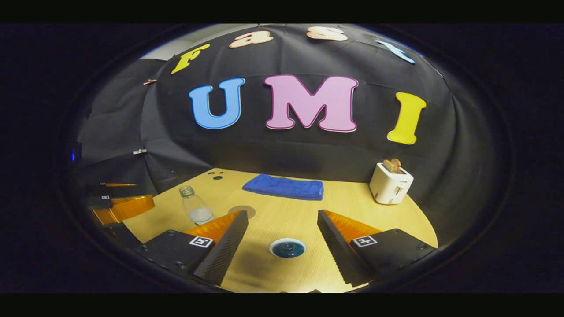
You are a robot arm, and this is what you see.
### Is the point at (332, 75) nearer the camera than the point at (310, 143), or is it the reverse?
point at (332, 75)

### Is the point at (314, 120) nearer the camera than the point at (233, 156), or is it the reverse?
point at (314, 120)

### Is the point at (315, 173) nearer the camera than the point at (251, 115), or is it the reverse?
point at (251, 115)

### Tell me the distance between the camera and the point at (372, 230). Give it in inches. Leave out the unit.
3.2

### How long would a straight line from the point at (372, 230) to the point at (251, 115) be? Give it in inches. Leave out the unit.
23.2

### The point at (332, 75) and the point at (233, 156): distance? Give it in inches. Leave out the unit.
26.0

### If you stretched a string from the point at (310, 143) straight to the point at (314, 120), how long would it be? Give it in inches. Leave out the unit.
4.6

